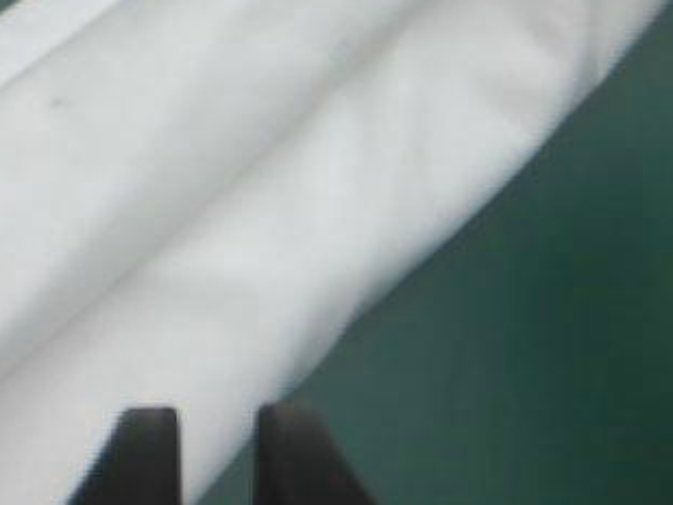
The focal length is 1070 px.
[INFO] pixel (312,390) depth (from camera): 293 mm
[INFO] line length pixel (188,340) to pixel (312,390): 37 mm
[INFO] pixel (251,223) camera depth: 298 mm
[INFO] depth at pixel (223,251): 293 mm
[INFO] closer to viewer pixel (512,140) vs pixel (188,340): Pixel (188,340)
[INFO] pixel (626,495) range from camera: 312 mm
